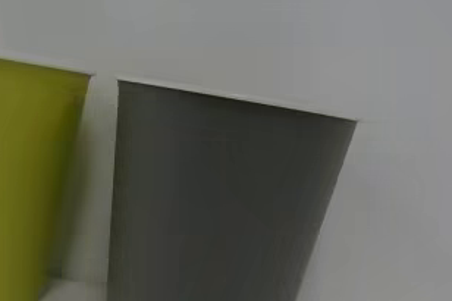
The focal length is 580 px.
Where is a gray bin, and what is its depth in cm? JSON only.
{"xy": [213, 232], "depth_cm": 42.2}
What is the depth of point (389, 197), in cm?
57.9
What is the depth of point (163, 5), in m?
0.57
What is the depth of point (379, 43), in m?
0.54
